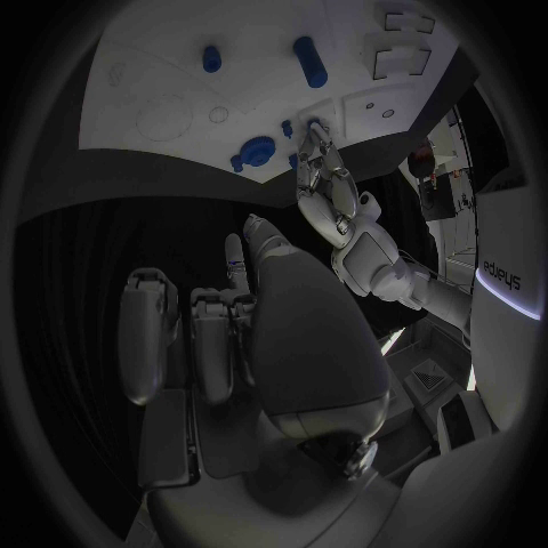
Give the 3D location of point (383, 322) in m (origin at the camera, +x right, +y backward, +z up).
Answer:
(0.975, -1.087, -0.334)

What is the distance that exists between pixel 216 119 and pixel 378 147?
392 millimetres

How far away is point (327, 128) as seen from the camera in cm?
20.0

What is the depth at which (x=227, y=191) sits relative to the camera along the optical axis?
0.389 meters

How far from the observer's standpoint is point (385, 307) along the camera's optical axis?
3.517 feet

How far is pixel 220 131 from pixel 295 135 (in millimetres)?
128

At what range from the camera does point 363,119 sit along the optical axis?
6.95 inches

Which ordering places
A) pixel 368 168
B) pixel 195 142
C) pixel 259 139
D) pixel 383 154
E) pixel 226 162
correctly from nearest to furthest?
pixel 195 142
pixel 259 139
pixel 226 162
pixel 383 154
pixel 368 168

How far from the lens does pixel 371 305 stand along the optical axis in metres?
1.080

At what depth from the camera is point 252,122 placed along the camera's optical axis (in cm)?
17.2

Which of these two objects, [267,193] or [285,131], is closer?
[285,131]

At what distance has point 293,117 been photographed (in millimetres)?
176

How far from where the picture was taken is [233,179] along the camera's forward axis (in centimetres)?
33.3

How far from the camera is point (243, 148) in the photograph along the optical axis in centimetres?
21.7

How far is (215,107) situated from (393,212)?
148.7cm

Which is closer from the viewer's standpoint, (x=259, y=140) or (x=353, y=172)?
(x=259, y=140)

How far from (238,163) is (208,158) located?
5.3 centimetres

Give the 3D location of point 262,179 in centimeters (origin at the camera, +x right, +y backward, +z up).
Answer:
(-2.1, -37.9, 20.2)

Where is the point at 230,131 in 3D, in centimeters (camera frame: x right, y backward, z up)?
(-5.6, -17.6, 16.1)

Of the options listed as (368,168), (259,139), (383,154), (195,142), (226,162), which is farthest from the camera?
(368,168)

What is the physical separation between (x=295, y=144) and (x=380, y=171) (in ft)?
1.644

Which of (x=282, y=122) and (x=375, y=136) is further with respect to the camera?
(x=375, y=136)

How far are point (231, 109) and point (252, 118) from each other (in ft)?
0.119
